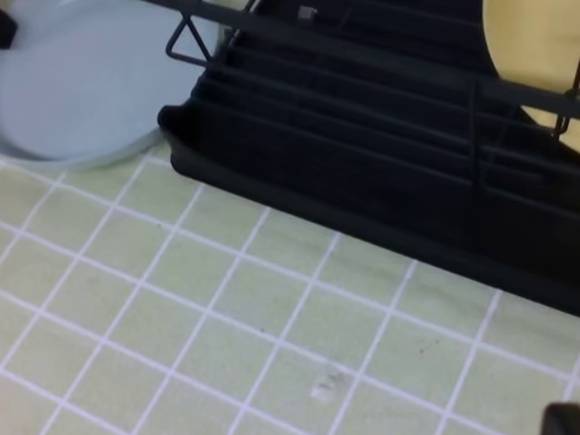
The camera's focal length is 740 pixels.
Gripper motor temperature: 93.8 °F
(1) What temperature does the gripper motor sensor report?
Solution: The gripper motor sensor reports 93.8 °F.
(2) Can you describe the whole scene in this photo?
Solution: A black rack with thin bars sits across a pale greenish-yellow tiled surface with white lines. A round, light grey-blue item is at the upper left, and a yellow rounded item is at the upper right. Small dark parts poke in at the edges of the view.
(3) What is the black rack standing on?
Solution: It is standing on a pale tiled surface with white grid lines.
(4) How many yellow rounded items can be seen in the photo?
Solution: There is one yellow rounded item.
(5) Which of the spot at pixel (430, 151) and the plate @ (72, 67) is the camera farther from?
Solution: The plate @ (72, 67)
